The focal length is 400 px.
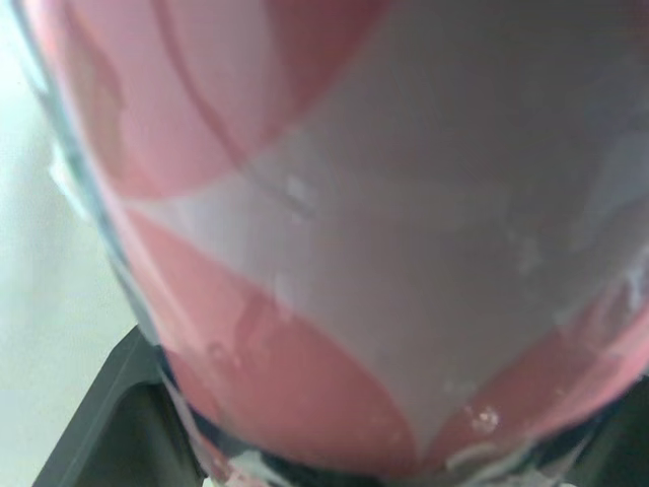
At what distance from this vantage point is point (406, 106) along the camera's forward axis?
4.2cm

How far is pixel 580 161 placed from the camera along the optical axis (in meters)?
0.047

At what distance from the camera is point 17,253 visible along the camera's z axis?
0.447 feet

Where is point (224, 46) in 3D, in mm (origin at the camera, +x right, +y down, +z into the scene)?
(-11, -21, 41)

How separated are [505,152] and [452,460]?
0.041 meters

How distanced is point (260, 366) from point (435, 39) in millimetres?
44

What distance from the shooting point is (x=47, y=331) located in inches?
5.06

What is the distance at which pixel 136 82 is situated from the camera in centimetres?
4.6

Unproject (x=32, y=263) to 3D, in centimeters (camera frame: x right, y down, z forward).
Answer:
(-10.0, 0.7, 13.5)

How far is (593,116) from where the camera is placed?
45mm

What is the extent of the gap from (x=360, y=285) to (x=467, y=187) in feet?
0.057

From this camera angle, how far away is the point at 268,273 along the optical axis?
0.050 m

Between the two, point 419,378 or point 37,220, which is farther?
point 37,220

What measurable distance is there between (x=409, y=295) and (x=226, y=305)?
0.024 m

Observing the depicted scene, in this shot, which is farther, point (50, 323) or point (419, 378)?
point (50, 323)

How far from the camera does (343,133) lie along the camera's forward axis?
0.142ft

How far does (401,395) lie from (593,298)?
3.1cm

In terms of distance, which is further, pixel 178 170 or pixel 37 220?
pixel 37 220

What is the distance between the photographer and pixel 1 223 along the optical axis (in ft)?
0.457

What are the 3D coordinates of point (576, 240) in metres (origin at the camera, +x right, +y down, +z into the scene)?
(0.033, 0.000, 0.052)
